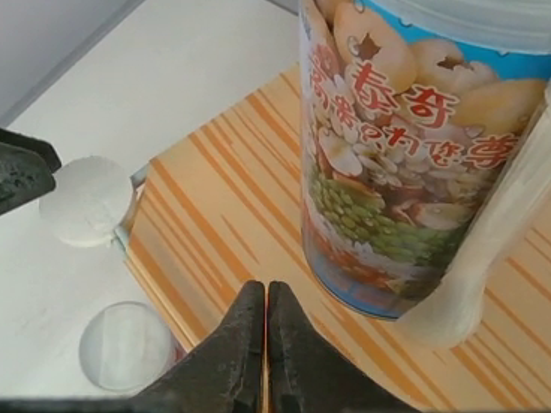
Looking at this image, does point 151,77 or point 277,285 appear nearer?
point 277,285

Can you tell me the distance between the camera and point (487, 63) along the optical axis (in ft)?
0.263

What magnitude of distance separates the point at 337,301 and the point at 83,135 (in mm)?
518

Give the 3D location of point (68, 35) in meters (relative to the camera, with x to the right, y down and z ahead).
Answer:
(-0.267, -0.220, 0.755)

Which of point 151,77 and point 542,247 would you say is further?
point 151,77

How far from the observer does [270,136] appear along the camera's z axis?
23.0cm

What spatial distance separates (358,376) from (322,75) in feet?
0.176

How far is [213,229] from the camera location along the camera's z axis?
215 mm

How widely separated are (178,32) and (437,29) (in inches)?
26.23

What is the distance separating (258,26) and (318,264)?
0.555 m

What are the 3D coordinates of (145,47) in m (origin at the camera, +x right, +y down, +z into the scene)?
(-0.154, -0.189, 0.699)

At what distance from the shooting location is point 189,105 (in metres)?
0.649

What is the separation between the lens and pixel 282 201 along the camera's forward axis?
219 millimetres

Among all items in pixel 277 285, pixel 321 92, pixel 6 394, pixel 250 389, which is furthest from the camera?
pixel 6 394

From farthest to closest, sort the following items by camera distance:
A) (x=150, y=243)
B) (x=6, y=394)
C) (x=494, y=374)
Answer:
(x=6, y=394)
(x=150, y=243)
(x=494, y=374)

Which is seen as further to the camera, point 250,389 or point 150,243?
point 150,243

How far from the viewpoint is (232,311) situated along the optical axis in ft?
0.392

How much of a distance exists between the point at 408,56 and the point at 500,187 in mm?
34

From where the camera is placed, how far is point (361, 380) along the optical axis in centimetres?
8.5

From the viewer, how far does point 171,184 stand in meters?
0.223

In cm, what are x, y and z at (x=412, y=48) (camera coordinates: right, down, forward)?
(1.9, -2.2, 8.3)

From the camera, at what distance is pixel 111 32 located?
2.357 ft

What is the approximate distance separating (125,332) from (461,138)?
354mm
